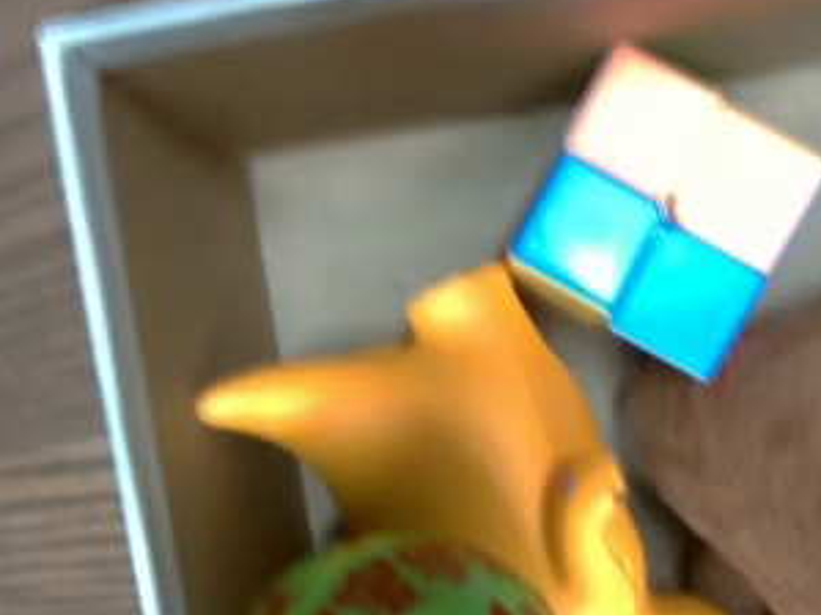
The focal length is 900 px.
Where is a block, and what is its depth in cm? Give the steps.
Pixel: (685, 308)
Opposite edges: (656, 356), (716, 248)
Span in pixels = sqrt((716 - 656)^2 + (356 - 248)^2) = 124 px
Physical span: about 2.5 cm
Distance = focal length * physical span / span in pixels = 900 * 2.5 / 124 = 18.1 cm
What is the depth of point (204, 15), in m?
0.137
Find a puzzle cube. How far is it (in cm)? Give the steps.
Pixel: (685, 185)
Opposite edges: (606, 320), (724, 100)
Span in pixels = sqrt((724 - 606)^2 + (320 - 100)^2) = 250 px
Physical span: about 5.1 cm
Distance = focal length * physical span / span in pixels = 900 * 5.1 / 250 = 18.4 cm
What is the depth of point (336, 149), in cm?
23.6
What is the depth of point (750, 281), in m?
0.184
